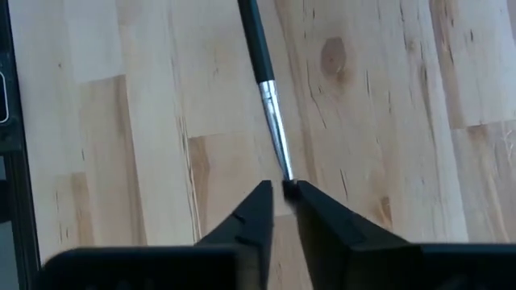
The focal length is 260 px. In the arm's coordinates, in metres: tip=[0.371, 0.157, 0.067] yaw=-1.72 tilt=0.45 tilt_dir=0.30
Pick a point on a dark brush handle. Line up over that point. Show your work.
Dark brush handle: pixel (250, 13)
Going straight down, the gripper lands at: (300, 176)
Offset right in the image ≈ -0.012 m
Offset up in the image ≈ 0.068 m
Image right, in the arm's axes = (cos(yaw), sin(yaw)) = (cos(-1.72), sin(-1.72)) = (-0.149, -0.989)
Image up, in the arm's axes = (-sin(yaw), cos(yaw)) = (0.989, -0.149)
Move = offset right × image right + offset up × image up = -0.012 × (-0.149, -0.989) + 0.068 × (0.989, -0.149) = (0.069, 0.002) m
Goal = tip + move = (0.371, 0.157) + (0.069, 0.002) = (0.440, 0.159) m
Distance to move = √(0.069² + 0.002²) = 0.069 m
Lined up already (within 0.02 m)? 0.069 ≥ 0.02, so no
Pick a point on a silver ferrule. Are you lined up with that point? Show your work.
Silver ferrule: pixel (268, 85)
Going straight down, the gripper lands at: (300, 176)
Offset right in the image ≈ -0.006 m
Offset up in the image ≈ 0.041 m
Image right, in the arm's axes = (cos(yaw), sin(yaw)) = (cos(-1.72), sin(-1.72)) = (-0.149, -0.989)
Image up, in the arm's axes = (-sin(yaw), cos(yaw)) = (0.989, -0.149)
Move = offset right × image right + offset up × image up = -0.006 × (-0.149, -0.989) + 0.041 × (0.989, -0.149) = (0.041, 0.000) m
Goal = tip + move = (0.371, 0.157) + (0.041, 0.000) = (0.412, 0.157) m
Distance to move = √(0.041² + 0.000²) = 0.041 m
Lined up (within 0.02 m)? 0.041 ≥ 0.02, so no
